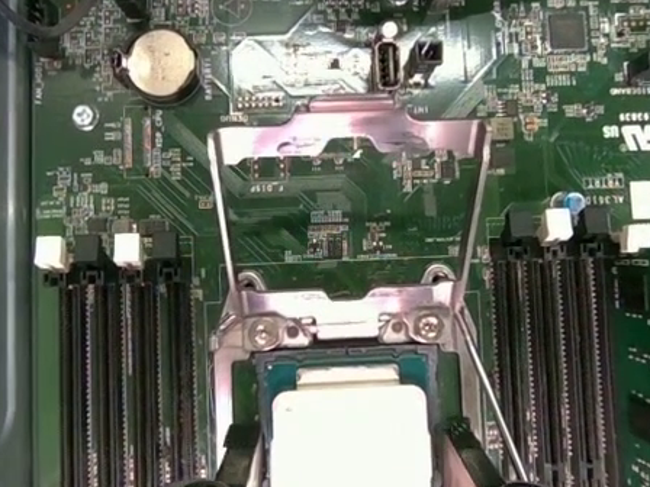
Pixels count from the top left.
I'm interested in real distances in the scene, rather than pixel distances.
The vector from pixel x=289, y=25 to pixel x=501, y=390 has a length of 12.4 cm.
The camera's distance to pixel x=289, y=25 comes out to 17.0 cm.
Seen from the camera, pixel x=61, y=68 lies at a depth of 16.8 cm.
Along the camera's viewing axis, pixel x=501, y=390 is 16.8 cm out.
